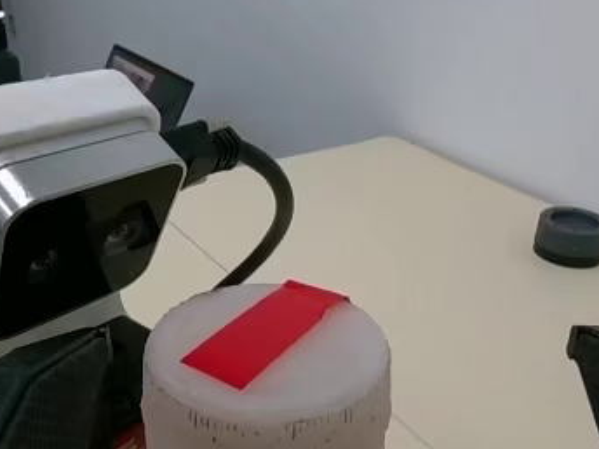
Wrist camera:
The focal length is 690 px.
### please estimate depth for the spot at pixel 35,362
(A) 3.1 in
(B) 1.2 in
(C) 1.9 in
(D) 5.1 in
A

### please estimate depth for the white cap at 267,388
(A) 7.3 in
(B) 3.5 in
B

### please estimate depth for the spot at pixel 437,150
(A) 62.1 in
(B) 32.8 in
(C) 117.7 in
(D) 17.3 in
B

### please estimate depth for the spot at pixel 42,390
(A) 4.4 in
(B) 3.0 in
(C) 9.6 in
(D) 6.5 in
B

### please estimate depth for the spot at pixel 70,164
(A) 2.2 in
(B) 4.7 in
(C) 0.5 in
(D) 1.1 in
B

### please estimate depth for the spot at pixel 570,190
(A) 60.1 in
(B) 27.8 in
B

